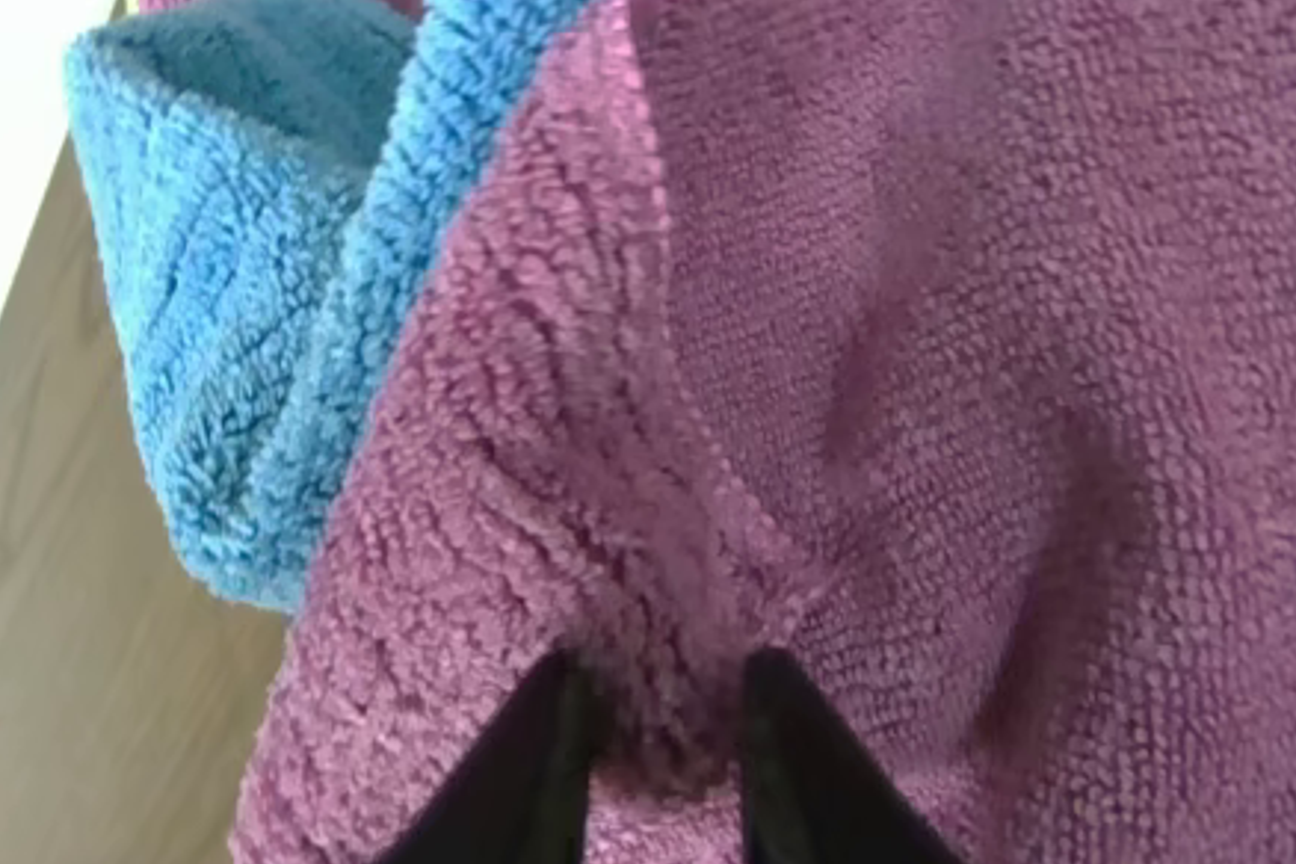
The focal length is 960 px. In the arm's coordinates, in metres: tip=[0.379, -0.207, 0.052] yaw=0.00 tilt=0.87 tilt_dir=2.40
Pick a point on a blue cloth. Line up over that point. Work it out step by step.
Blue cloth: at (276, 223)
Going straight down, the gripper lands at: (649, 723)
Error right in the picture ~ -0.051 m
Error up in the picture ~ 0.057 m
Picture right, in the arm's axes = (cos(yaw), sin(yaw)) = (cos(0.00), sin(0.00)) = (1.000, 0.000)
Picture up, in the arm's axes = (-sin(yaw), cos(yaw)) = (0.000, 1.000)
Move = error right * picture right + error up * picture up = -0.051 * (1.000, 0.000) + 0.057 * (0.000, 1.000) = (-0.051, 0.057) m
New position = tip + move = (0.379, -0.207) + (-0.051, 0.057) = (0.328, -0.150) m
Distance to move = sqrt((-0.051)**2 + 0.057**2) = 0.076 m
Lined up before moving (within 0.02 m)? 0.076 >= 0.02, so no
